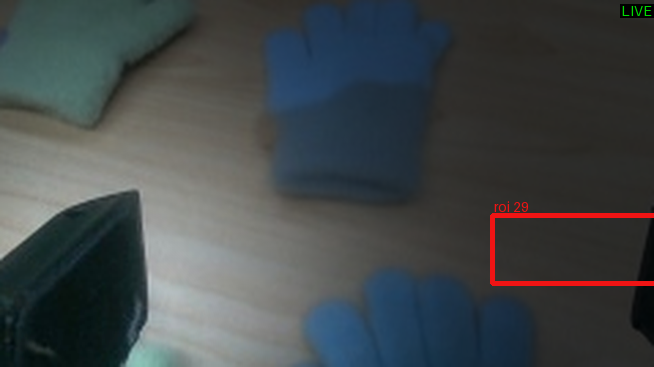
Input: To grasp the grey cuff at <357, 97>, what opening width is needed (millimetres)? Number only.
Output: 57
